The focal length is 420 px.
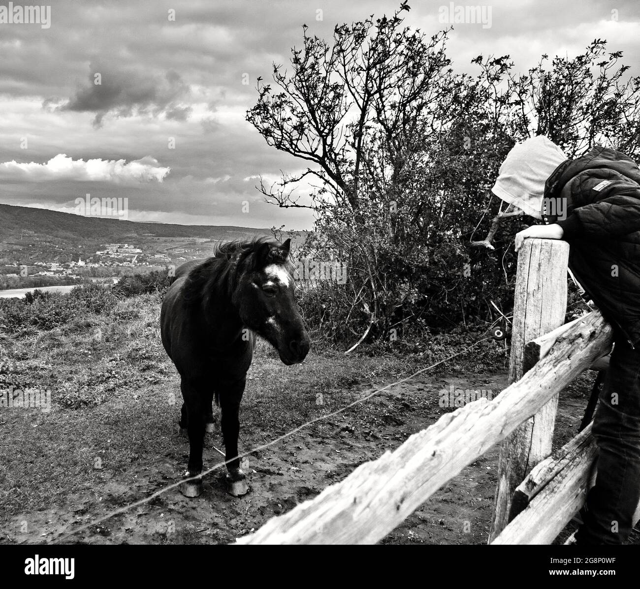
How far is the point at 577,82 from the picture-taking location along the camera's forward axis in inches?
307

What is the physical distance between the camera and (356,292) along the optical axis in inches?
343

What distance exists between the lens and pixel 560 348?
236 cm

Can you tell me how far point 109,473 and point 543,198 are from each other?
14.9 ft

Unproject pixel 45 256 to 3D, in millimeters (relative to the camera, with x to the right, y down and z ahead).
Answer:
(-11718, -1637, 18031)

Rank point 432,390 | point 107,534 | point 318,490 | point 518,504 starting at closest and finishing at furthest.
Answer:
point 518,504
point 107,534
point 318,490
point 432,390

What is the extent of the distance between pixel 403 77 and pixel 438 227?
4030 millimetres

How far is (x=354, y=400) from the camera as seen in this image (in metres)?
6.13

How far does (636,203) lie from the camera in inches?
88.4

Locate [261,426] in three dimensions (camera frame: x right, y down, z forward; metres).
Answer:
(-0.74, 1.67, 5.34)

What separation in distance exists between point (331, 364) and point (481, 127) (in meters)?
5.62

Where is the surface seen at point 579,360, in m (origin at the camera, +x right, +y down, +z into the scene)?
(1.51, 0.38, 2.46)

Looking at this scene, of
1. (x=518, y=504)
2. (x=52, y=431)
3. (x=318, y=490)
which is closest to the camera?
(x=518, y=504)

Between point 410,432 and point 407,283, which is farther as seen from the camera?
point 407,283

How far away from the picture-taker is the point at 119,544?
3117 mm

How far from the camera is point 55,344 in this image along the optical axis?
870 centimetres

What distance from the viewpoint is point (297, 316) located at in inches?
124

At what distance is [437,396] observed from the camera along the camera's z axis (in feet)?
20.6

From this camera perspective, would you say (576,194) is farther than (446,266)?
No

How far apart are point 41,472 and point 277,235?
656 centimetres

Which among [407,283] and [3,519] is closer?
[3,519]

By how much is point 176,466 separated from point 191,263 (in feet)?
8.41

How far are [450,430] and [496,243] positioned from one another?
23.4 feet
